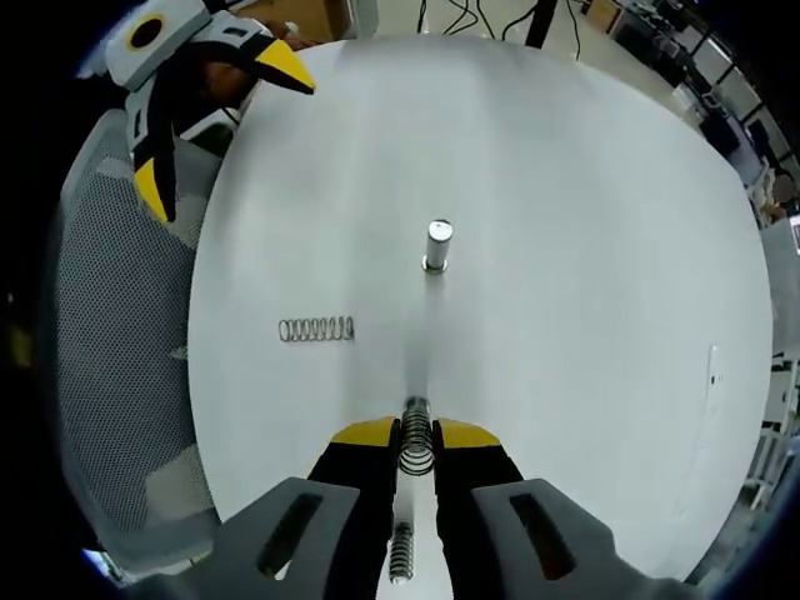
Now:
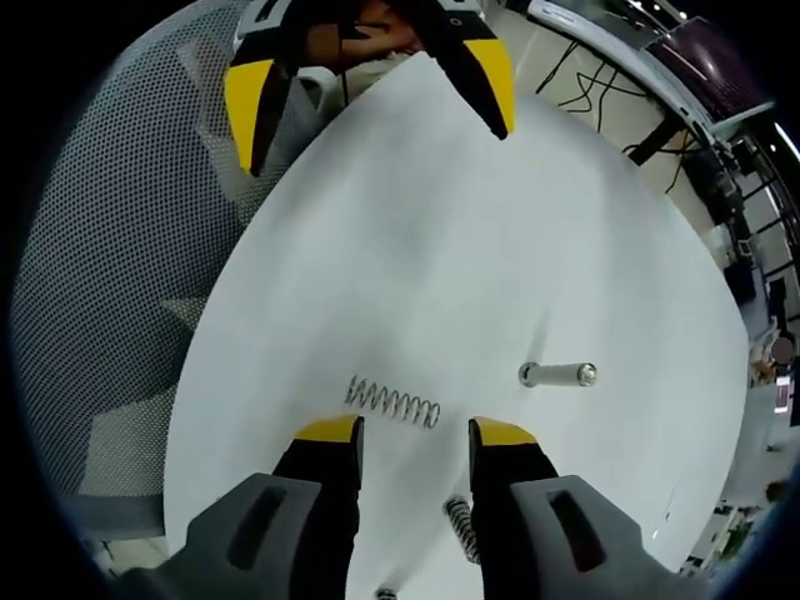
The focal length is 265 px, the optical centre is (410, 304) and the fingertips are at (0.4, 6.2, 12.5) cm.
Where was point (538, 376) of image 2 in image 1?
[445, 261]
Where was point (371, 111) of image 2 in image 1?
[255, 126]
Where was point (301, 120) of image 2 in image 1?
[203, 165]
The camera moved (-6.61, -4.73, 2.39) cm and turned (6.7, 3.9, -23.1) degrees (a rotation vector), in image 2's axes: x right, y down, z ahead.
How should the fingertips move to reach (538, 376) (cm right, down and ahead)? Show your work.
Match in image 1: (445, 261)
Lens distortion: too large to triangulate
Estimated depth ≈ 14.1 cm
Right of the camera ≈ 7.6 cm
Down from the camera ≈ 4.3 cm
Offset = (right, down, depth) − fingertips = (7.6, 4.3, 14.1) − (0.4, 6.2, 12.5) = (7.2, -1.9, 1.6) cm
Between the fingers? no
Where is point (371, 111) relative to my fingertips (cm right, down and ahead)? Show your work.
Match in image 1: (255, 126)
Lens distortion: too large to triangulate
Estimated depth ≈ 20.0 cm
Right of the camera ≈ -3.6 cm
Down from the camera ≈ -18.2 cm
Offset = (right, down, depth) − fingertips = (-3.6, -18.2, 20.0) − (0.4, 6.2, 12.5) = (-4.0, -24.4, 7.5) cm
Between the fingers? no
